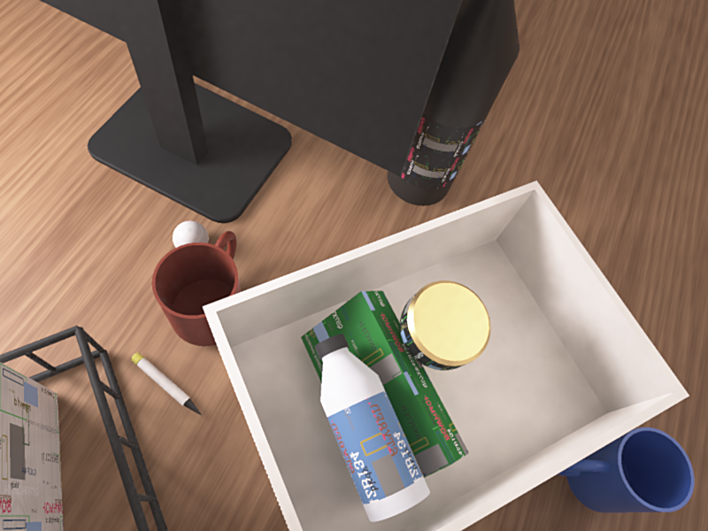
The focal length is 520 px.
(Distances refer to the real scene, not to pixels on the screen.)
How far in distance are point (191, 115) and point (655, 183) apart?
646 millimetres

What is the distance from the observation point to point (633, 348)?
52.4 centimetres

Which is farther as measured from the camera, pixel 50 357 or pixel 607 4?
pixel 607 4

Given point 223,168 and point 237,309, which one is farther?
point 223,168

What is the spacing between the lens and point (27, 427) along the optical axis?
45.4 centimetres

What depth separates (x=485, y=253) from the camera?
0.669 metres

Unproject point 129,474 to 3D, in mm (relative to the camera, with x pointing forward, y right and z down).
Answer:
(440, -189, 176)

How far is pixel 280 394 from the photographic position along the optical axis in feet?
1.842

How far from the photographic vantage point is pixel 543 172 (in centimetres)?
74.3

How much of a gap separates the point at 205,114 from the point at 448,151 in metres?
0.333

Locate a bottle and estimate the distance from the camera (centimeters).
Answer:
[368,433], 44.4 centimeters

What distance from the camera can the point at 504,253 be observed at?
0.672m

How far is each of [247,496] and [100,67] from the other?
597mm

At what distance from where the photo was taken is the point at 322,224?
662 mm

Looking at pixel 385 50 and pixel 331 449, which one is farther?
pixel 331 449

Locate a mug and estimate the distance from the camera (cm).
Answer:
[643, 471], 54.5 cm

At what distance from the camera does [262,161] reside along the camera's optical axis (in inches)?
26.75

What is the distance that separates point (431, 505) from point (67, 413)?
0.381 meters

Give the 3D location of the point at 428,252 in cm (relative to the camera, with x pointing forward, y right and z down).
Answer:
(60.0, 8.6, -1.5)

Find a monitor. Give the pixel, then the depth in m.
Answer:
(273, 65), 0.491 m
